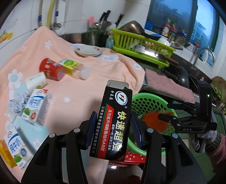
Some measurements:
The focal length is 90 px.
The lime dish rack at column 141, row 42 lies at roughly 43.8cm from the camera.
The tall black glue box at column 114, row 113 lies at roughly 11.5cm from the camera.
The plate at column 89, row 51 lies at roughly 51.6cm from the camera.
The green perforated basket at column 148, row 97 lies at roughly 37.8cm from the camera.
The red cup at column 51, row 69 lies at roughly 25.1cm from the camera.
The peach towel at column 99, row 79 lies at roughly 32.7cm from the camera.
